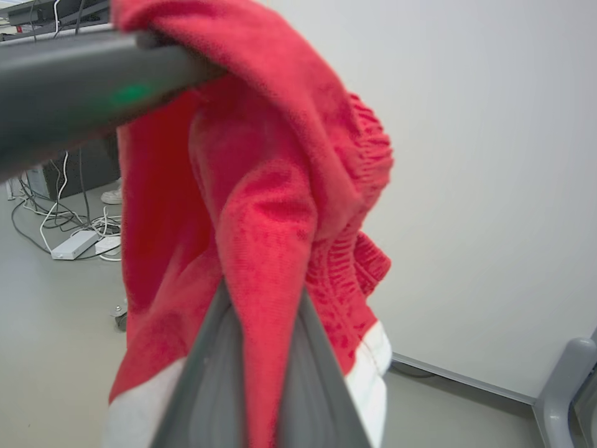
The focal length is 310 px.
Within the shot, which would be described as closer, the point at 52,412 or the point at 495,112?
the point at 495,112

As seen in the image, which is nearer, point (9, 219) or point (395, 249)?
point (395, 249)

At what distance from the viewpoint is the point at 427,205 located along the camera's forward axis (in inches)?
21.94

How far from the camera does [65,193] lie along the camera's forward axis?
1526 mm

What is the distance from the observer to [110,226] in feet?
4.050

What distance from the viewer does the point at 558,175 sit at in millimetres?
476

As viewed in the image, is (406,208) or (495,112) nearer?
(495,112)

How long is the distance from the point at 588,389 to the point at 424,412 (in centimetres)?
29.1

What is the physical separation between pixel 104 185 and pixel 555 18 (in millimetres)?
2021

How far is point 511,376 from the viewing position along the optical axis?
0.612m

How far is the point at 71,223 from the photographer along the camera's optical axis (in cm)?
129.7

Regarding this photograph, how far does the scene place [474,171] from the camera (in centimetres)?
51.4

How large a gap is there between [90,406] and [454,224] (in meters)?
0.790

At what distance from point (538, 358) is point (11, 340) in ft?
3.899

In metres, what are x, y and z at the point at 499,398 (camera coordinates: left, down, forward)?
(-0.438, 0.383, 0.695)

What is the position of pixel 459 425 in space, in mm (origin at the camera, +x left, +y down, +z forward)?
(-323, 406, 631)

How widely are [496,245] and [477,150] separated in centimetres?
16.5

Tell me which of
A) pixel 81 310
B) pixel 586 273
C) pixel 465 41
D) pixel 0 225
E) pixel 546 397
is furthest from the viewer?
pixel 0 225

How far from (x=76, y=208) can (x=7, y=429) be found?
1.202 meters

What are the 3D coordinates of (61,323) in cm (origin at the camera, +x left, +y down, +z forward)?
(65.4, 27.7, 75.9)

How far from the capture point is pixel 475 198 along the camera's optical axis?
526 millimetres

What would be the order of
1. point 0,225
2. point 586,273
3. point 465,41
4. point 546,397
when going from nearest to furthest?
point 465,41, point 586,273, point 546,397, point 0,225

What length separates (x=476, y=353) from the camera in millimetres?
621
